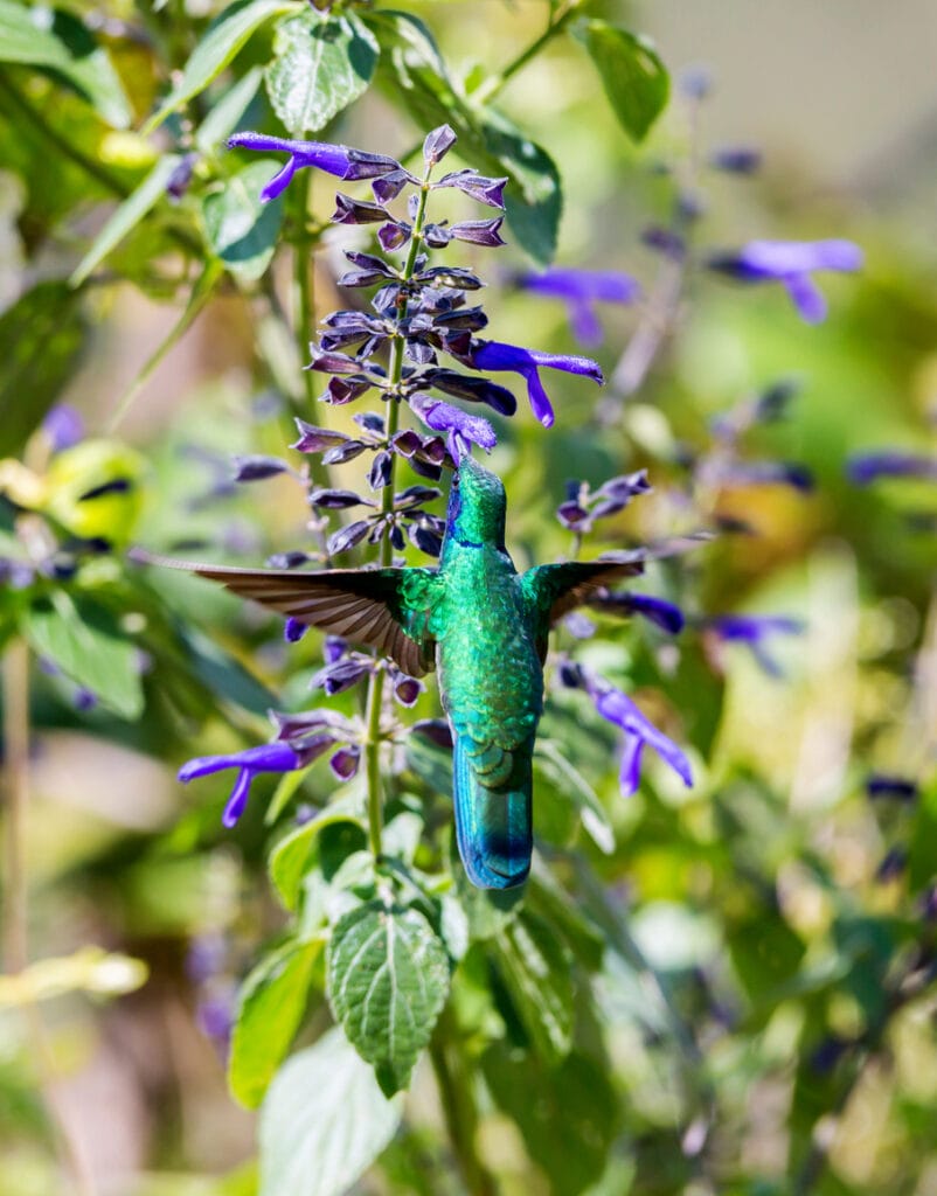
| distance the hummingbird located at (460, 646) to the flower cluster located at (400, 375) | 6 cm |
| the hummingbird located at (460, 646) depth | 48 cm |
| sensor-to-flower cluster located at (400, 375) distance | 48 cm |
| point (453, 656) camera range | 48 cm |
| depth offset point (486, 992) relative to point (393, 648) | 10 cm |
